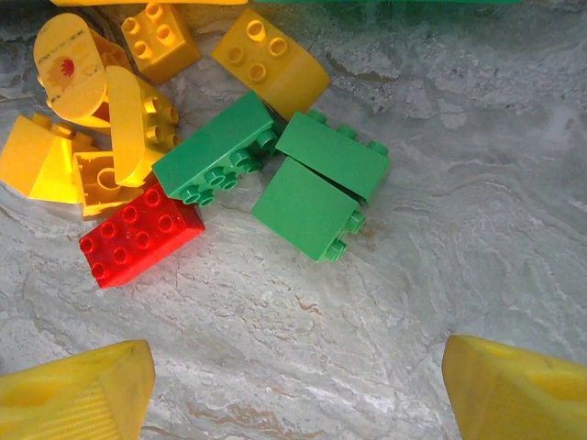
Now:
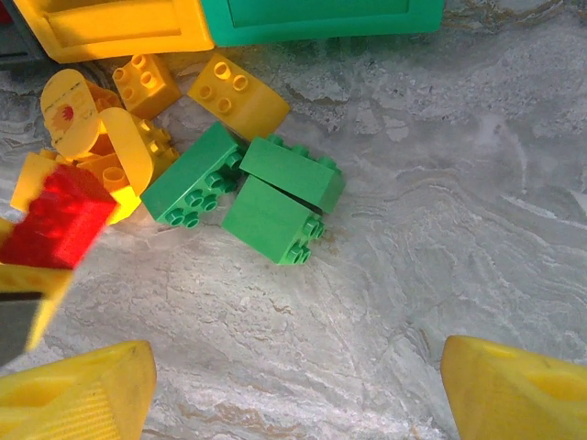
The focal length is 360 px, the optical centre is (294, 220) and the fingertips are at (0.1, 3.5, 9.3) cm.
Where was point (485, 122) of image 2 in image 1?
[556, 114]
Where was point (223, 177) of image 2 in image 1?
[250, 155]
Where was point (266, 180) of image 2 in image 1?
[306, 163]
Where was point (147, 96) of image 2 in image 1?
[163, 54]
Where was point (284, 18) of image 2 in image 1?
out of view
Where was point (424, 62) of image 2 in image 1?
[490, 40]
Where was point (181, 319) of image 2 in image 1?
[192, 310]
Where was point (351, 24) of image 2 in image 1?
out of view
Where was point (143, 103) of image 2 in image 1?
[159, 61]
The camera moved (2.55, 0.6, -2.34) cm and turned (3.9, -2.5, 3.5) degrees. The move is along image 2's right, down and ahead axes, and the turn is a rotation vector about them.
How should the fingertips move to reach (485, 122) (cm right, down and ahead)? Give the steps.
Same point in image 1: (556, 114)
Lens distortion: small
With the camera's turn undone = (556, 114) rotated by (-3.9, 2.5, -3.5) degrees = (569, 121)
Shift in x = 569 - 485 = 84 px
Pixels from centre = 569 - 294 = 275 px
Depth = (focal length × move right - pixels from centre × move ahead) / shift = (360 × 2.55 - 275 × (-2.34)) / 84 = (918 - (-643.5)) / 84 = 1561.5 / 84 = 18.6 cm
Right of the camera = (x - centre x) × depth / focal length = (485 - 294) × 18.6 / 360 = 9.9 cm
Down from the camera = (y - centre y) × depth / focal length = (122 - 220) × 18.6 / 360 = -5.1 cm
Offset = (right, down, depth) - fingertips = (9.9, -5.1, 18.6) - (0.1, 3.5, 9.3) = (9.8, -8.6, 9.3) cm
Between the fingers? no
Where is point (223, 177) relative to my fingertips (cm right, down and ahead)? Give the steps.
Same point in image 1: (250, 155)
Lens distortion: small
With the camera's turn undone = (250, 155) rotated by (-3.9, 2.5, -3.5) degrees = (263, 183)
Shift in x = 263 - 223 = 40 px
Pixels from centre = 263 - 294 = -31 px
Depth = (focal length × move right - pixels from centre × move ahead) / shift = (360 × 2.55 - (-31) × (-2.34)) / 40 = (918 - 72.54) / 40 = 845.46 / 40 = 21.1 cm
Right of the camera = (x - centre x) × depth / focal length = (223 - 294) × 21.1 / 360 = -4.2 cm
Down from the camera = (y - centre y) × depth / focal length = (177 - 220) × 21.1 / 360 = -2.5 cm
Offset = (right, down, depth) - fingertips = (-4.2, -2.5, 21.1) - (0.1, 3.5, 9.3) = (-4.3, -6.0, 11.8) cm
Between the fingers? no
